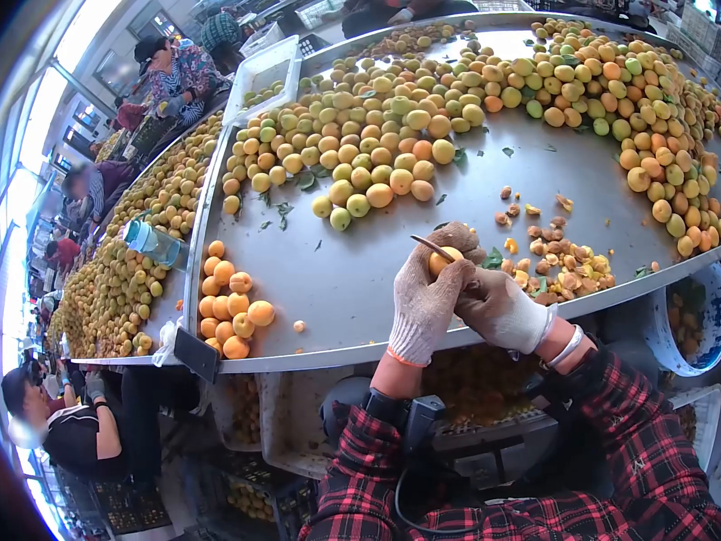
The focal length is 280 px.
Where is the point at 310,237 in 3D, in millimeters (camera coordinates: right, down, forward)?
(-108, -71, 582)

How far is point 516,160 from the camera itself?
469mm

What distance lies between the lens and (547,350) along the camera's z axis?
0.745 feet

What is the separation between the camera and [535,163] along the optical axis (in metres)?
0.451

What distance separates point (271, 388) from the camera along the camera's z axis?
842 millimetres

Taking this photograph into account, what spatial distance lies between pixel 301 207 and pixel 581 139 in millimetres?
680

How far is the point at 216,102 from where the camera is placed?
3.843 ft

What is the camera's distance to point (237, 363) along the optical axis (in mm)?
491

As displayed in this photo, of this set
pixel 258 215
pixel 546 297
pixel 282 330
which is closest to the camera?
pixel 546 297

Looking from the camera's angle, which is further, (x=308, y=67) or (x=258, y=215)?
(x=308, y=67)

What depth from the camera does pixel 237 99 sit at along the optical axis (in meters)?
0.847

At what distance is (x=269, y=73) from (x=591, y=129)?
3.793 feet

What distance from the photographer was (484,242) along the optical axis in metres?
0.439

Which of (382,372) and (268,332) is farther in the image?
(268,332)

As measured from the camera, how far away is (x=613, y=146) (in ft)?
1.285

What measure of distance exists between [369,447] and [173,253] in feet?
2.262

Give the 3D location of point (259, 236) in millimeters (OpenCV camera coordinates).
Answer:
(-247, -82, 642)

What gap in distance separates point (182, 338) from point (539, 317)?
2.257ft

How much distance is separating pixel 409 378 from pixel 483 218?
322 mm

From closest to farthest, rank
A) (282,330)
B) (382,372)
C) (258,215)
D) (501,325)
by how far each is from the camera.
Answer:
(501,325) < (382,372) < (282,330) < (258,215)

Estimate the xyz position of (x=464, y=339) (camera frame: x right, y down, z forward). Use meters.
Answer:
(0.149, 0.099, 0.372)

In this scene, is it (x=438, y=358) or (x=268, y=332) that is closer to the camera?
(x=268, y=332)

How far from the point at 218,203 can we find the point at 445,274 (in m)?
0.721
